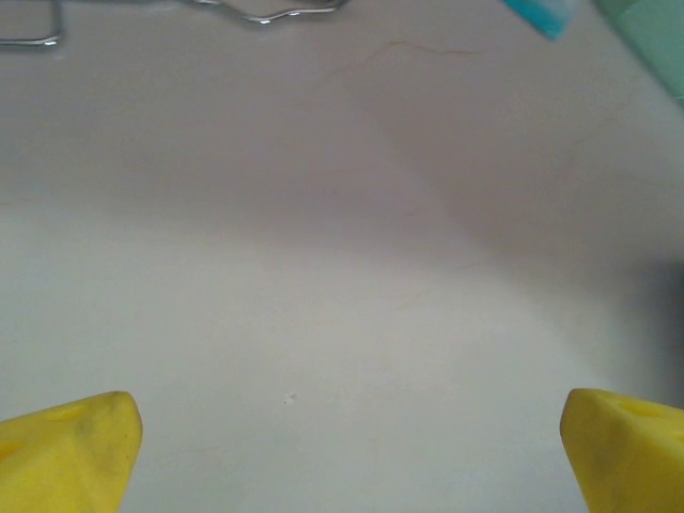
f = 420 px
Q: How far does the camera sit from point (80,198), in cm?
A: That's 21.8 cm.
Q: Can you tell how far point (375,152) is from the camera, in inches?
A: Its depth is about 10.6 in.
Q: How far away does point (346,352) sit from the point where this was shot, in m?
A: About 0.233 m.
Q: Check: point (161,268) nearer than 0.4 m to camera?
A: yes
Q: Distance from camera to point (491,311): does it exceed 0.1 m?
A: yes
